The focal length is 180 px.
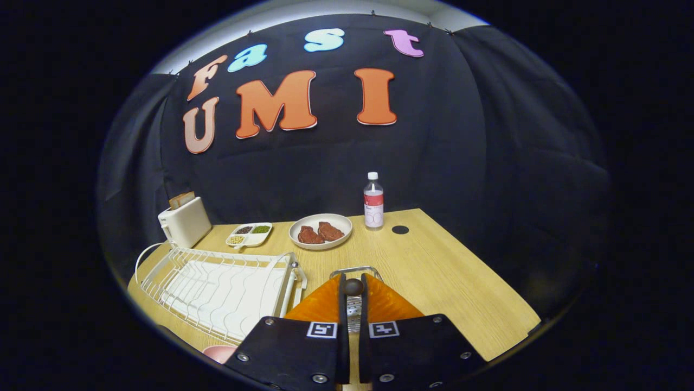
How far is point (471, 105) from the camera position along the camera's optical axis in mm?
536

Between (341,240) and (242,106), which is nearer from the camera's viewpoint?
(341,240)

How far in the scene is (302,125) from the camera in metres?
0.56

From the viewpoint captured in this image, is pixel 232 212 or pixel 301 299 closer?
pixel 301 299

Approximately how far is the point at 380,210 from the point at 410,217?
0.497 feet

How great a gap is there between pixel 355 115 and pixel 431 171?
384 mm

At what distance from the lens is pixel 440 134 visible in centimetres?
59.5

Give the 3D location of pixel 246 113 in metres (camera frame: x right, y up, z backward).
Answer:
(-0.413, 0.401, -0.518)

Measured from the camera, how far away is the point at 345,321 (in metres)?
0.07

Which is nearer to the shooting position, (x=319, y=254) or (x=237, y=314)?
(x=237, y=314)

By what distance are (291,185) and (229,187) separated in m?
0.29

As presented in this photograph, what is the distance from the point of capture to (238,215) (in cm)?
67.0

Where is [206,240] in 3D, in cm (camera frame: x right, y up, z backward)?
(-50.0, -15.0, -44.3)

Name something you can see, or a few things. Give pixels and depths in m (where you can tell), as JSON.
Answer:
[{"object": "white wire dish rack", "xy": [217, 293]}, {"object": "wooden table", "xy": [461, 293], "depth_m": 0.233}, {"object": "white toaster", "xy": [184, 220]}, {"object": "pink plate", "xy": [219, 353]}, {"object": "water bottle", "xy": [373, 207]}, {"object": "metal basket", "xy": [355, 269]}]

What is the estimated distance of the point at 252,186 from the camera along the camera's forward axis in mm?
629

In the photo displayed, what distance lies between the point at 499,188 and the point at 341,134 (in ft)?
2.37

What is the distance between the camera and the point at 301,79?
1.603ft

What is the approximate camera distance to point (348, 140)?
1.957 feet
